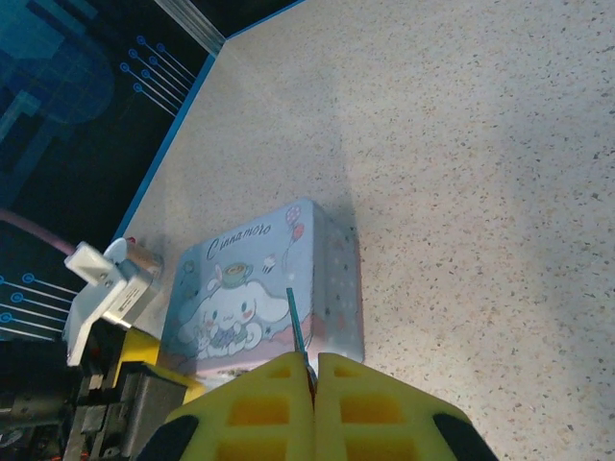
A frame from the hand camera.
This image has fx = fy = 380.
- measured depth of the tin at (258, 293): 29.0 cm
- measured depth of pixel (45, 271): 68.8 cm
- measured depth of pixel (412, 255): 30.9 cm
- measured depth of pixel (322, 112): 48.1 cm
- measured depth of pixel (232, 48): 80.4 cm
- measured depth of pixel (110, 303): 26.4 cm
